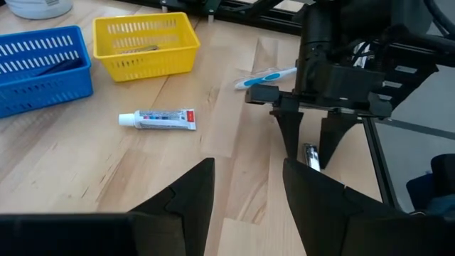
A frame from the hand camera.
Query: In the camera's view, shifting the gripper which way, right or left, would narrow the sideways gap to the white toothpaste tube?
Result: Left
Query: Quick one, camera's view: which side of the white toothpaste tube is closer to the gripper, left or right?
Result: Right
